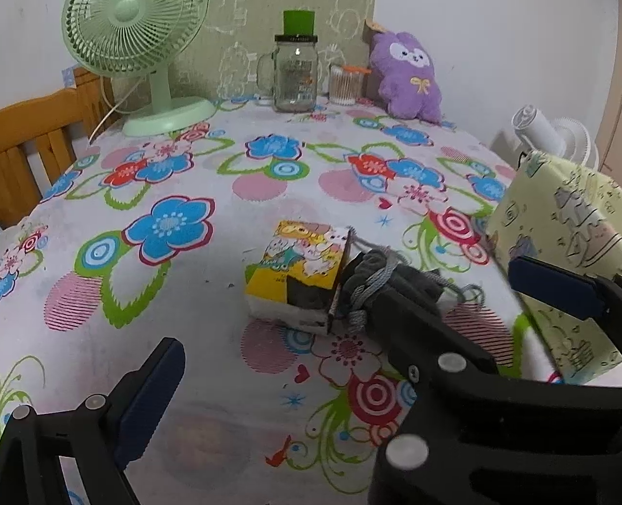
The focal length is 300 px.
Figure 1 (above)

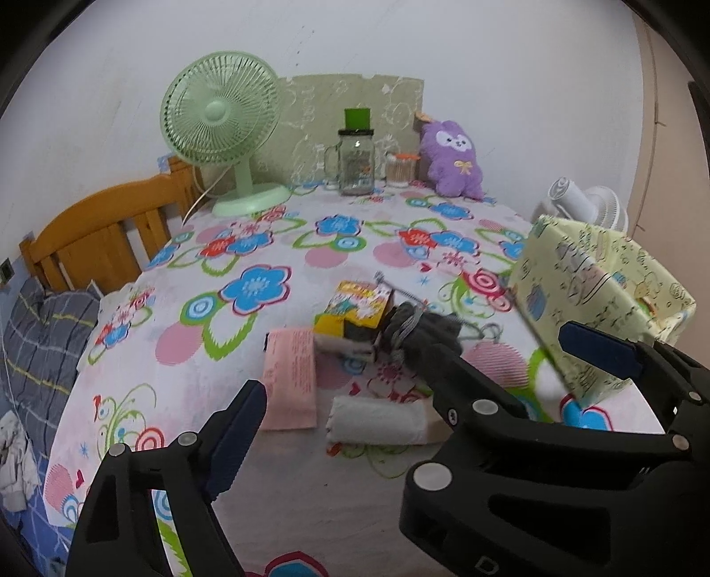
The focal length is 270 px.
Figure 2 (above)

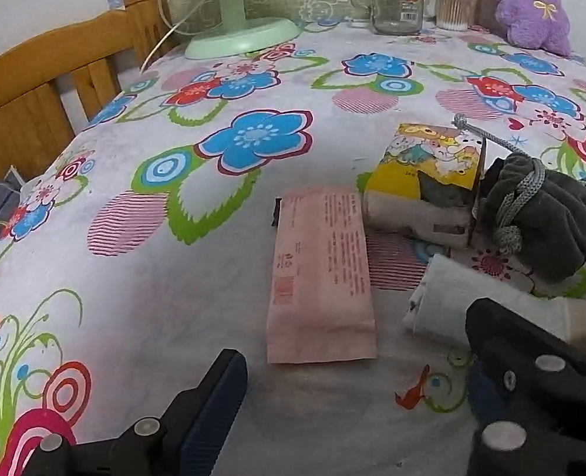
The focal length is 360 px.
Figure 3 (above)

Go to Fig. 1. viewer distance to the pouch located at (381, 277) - 154 mm
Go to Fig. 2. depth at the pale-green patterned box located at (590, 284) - 148 mm
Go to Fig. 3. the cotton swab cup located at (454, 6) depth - 446 mm
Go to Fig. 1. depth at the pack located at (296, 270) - 170 mm
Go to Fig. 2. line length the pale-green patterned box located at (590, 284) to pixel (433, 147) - 511 mm
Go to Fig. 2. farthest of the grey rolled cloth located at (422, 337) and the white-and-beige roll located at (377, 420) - The grey rolled cloth
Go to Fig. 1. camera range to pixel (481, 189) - 322 mm
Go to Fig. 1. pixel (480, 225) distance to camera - 261 mm
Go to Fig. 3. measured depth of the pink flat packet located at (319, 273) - 140 mm
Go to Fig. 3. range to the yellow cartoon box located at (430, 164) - 157 mm
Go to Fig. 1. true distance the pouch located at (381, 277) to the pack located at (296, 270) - 48 mm
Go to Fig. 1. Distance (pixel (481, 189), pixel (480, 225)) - 92 mm
